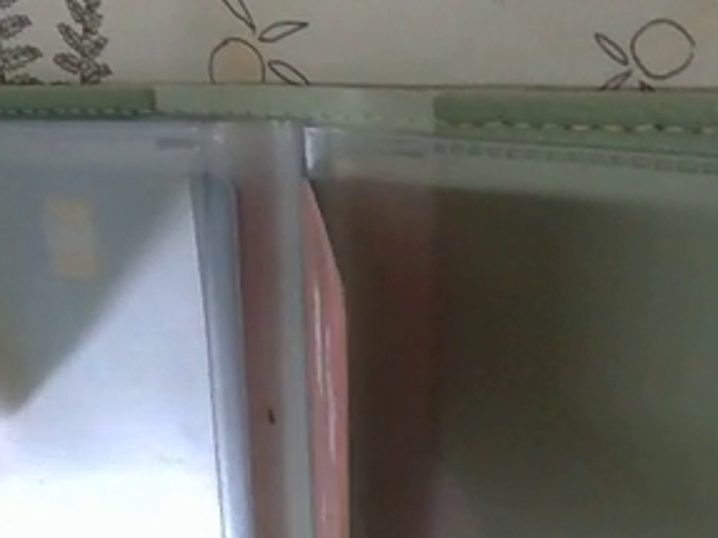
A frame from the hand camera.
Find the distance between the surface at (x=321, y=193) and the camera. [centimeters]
Its depth is about 11.8 centimeters.
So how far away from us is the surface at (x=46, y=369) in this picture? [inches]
Approximately 5.8 inches.
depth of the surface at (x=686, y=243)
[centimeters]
Roughly 9.9 centimeters.
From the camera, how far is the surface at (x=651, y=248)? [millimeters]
It's 100 millimeters away.
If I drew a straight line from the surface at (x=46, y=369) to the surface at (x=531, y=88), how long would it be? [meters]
0.085 meters or so.
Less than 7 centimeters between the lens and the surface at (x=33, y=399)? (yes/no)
No.
